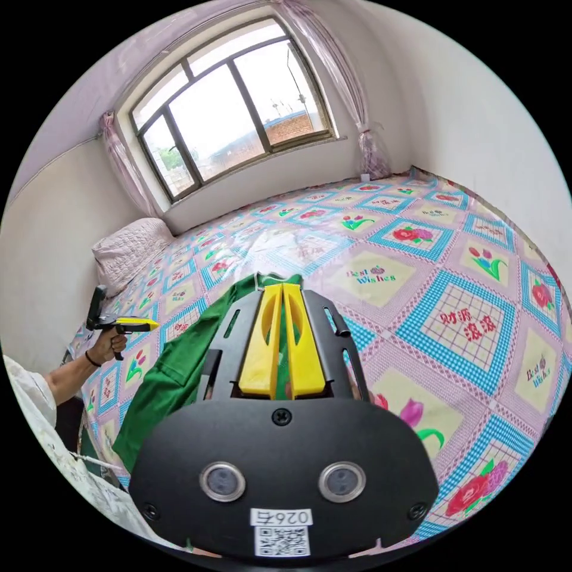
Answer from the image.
Input: Say how far the point at <227, 276> is from the point at <158, 171>. Give it in mm. A rough figure will do. Answer in JSON.
Output: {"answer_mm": 2381}
Input: Compute the depth of the point at <302, 227> in camera coordinates. Give it in mm. A rough figure will do. Answer in JSON.
Output: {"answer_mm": 815}
Input: So how much further back is the point at <158, 171> than the point at <162, 265>, then in mm? A rough figure will do. Answer in JSON.
Output: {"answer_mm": 303}
